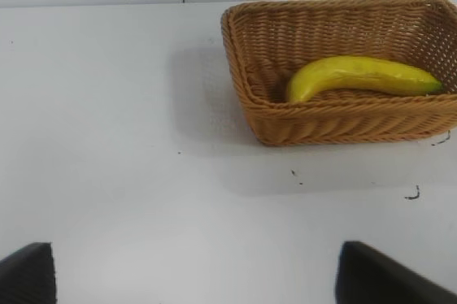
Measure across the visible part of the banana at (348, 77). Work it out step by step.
Physical size ≈ 17.1 cm
Endpoints: (289, 81), (429, 72)
Apparent size = √((429 - 289)² + (81 - 72)²) = 140 px
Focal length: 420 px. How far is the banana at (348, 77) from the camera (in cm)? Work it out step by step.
Distance from the camera = focal length · physical size / apparent size = 420 · 17.1 / 140 = 51.3 cm
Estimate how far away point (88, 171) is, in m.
0.457
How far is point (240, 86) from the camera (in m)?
0.420
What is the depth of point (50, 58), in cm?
58.0
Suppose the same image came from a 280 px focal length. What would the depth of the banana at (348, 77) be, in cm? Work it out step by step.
Distance from the camera = focal length · physical size / apparent size = 280 · 17.1 / 140 = 34.2 cm
